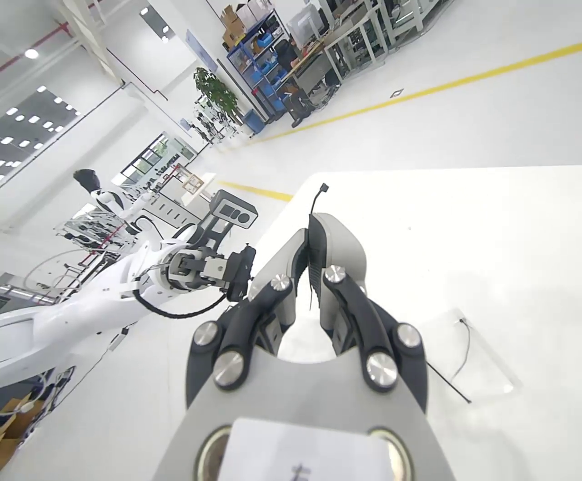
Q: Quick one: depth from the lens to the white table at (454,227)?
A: 0.39 m.
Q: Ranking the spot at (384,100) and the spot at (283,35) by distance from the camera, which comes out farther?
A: The spot at (283,35).
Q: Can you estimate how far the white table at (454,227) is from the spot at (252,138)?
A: 5.64 m.
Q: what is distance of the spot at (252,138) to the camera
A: 5.26 m.
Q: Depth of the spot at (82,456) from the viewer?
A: 1.68 m.
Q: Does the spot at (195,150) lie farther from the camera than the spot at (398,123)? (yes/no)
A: Yes.
